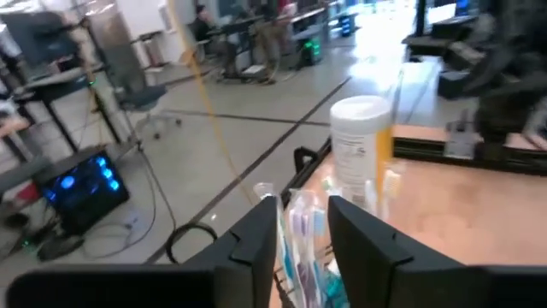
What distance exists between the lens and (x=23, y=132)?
199.1 centimetres

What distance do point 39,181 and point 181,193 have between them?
0.929 meters

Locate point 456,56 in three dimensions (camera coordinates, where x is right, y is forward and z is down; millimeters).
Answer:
(255, 386, -141)

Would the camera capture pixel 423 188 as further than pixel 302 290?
Yes

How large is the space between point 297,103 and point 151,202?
201.1 centimetres

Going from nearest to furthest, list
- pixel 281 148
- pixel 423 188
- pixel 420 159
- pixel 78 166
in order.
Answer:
pixel 423 188 → pixel 420 159 → pixel 78 166 → pixel 281 148

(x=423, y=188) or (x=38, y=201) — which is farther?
(x=38, y=201)

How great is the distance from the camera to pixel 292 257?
30.8cm

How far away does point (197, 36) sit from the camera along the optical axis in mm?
4644

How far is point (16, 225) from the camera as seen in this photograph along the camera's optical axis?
216.0 cm

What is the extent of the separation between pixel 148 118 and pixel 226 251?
3.909m

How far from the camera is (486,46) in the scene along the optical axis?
0.345 m

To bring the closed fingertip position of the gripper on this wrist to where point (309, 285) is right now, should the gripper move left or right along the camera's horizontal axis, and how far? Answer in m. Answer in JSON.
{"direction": "right", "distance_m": 0.028}

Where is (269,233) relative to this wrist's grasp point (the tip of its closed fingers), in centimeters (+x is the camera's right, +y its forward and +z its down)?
(-1.2, -3.2, 0.3)

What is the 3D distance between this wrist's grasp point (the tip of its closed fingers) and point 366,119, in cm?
35.9

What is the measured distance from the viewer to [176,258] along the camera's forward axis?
1.609m

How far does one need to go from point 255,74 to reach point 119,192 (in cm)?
284.0

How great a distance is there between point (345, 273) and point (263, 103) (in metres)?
3.621

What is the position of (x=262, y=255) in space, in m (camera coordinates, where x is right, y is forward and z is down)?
(-0.003, 0.069, 0.024)

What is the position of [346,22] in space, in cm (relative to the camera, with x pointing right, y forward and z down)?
(133.1, 517.7, -252.1)

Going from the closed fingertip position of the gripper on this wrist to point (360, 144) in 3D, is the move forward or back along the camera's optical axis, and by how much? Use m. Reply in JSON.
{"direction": "forward", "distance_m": 0.344}

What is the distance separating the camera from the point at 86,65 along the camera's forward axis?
2.483 m

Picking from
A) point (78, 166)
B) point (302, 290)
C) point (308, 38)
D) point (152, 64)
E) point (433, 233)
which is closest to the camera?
point (302, 290)

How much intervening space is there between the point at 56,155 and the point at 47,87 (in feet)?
2.014

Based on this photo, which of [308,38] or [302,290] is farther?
[308,38]

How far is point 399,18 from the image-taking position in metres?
4.951

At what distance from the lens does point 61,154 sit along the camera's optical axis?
2259mm
